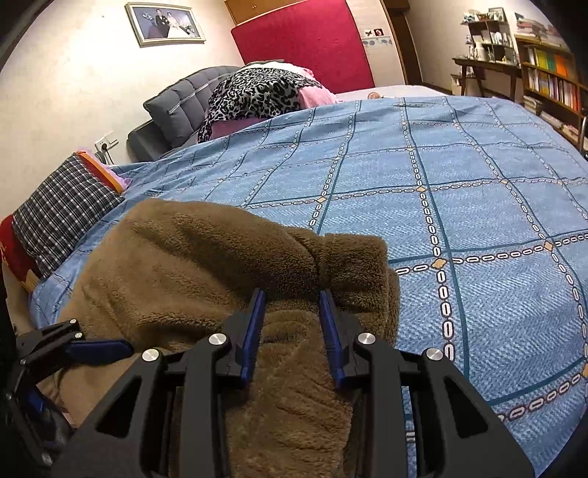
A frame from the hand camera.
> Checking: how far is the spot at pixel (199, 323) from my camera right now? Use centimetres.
roughly 11.2 centimetres
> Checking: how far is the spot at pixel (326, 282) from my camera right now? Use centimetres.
roughly 11.8 centimetres
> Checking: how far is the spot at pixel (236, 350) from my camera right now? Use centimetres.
roughly 7.3 centimetres
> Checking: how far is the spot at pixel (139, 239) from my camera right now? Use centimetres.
roughly 16.3 centimetres
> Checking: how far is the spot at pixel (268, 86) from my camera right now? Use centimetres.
roughly 91.5 centimetres
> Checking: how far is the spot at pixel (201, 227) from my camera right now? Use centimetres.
roughly 13.9 centimetres
